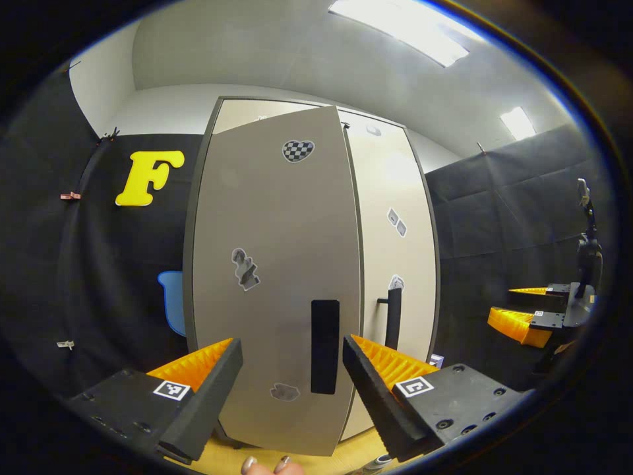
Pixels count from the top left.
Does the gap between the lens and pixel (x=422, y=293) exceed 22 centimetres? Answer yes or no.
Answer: Yes
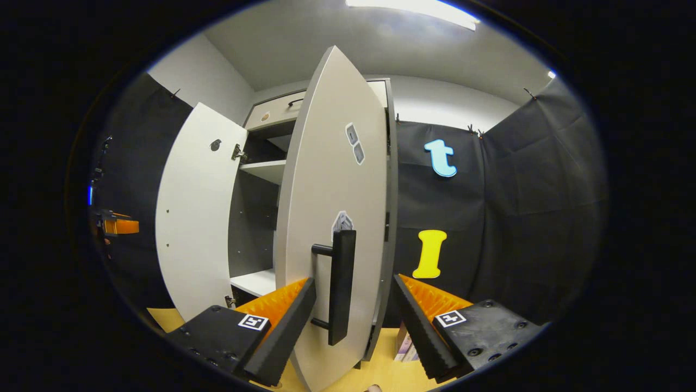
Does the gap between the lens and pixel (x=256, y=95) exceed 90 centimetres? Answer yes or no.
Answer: Yes
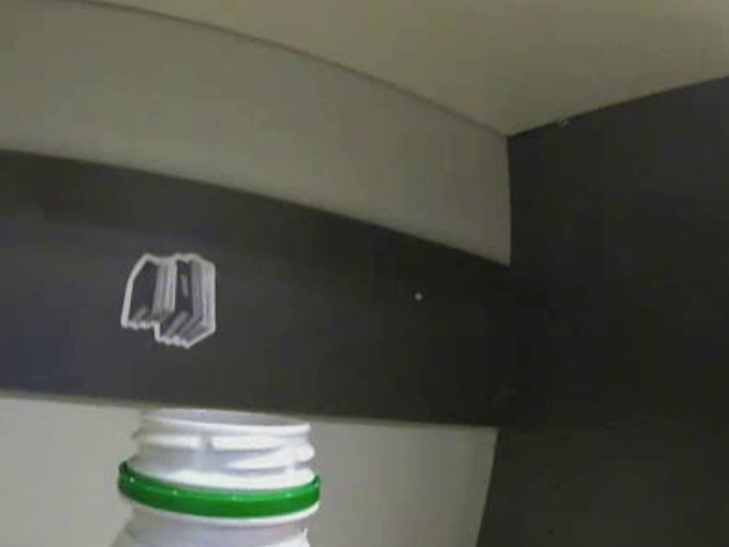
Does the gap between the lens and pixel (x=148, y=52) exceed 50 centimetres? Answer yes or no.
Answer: No
